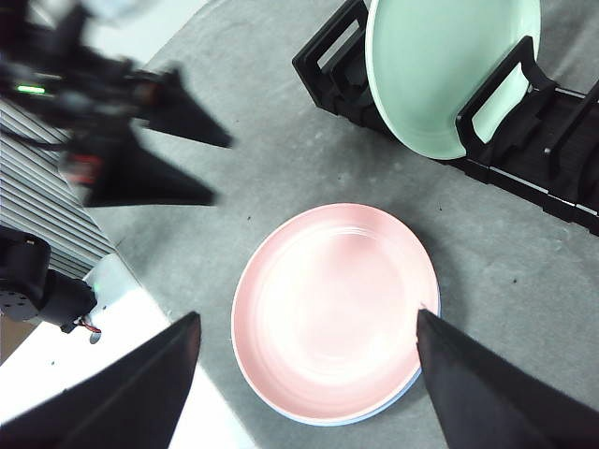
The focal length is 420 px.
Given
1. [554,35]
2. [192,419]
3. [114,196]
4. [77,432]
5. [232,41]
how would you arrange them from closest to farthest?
[77,432]
[114,196]
[192,419]
[554,35]
[232,41]

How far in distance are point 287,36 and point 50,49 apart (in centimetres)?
46.8

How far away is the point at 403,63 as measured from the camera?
0.368 meters

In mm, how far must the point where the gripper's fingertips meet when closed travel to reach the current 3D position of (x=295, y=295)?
304

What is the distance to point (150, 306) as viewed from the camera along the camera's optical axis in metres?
0.517

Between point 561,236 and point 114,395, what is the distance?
37.4 centimetres

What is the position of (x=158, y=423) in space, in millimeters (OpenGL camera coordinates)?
(-33, -45, -95)

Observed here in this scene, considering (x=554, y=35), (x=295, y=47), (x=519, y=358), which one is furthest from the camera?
(x=295, y=47)

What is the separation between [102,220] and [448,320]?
20.54 inches

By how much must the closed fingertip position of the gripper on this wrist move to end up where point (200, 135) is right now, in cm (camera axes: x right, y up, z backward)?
(-8.4, 9.8, -20.6)

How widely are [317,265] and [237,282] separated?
10.6cm

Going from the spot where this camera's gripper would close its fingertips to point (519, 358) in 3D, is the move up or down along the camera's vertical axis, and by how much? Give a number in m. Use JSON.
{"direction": "down", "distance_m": 0.075}

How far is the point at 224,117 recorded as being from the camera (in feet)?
2.091

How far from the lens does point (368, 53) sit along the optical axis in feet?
1.100

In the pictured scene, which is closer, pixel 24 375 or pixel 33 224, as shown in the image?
pixel 24 375

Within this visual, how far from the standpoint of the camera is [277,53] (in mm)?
656

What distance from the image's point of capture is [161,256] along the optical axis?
1.809ft

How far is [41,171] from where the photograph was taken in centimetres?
142.1

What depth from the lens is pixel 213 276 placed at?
498 mm

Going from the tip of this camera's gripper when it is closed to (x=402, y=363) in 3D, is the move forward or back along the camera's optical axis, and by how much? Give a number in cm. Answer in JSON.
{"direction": "forward", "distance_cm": 22.0}

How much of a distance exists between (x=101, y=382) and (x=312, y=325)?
32.9cm

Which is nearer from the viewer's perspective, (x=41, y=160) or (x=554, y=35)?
(x=554, y=35)

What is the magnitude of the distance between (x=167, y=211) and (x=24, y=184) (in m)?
1.107

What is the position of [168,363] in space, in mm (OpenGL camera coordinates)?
(-32, -33, -98)

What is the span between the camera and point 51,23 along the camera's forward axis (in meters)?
0.261

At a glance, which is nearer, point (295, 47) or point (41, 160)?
point (295, 47)

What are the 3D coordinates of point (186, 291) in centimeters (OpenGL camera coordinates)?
(-14.4, -8.2, -50.5)
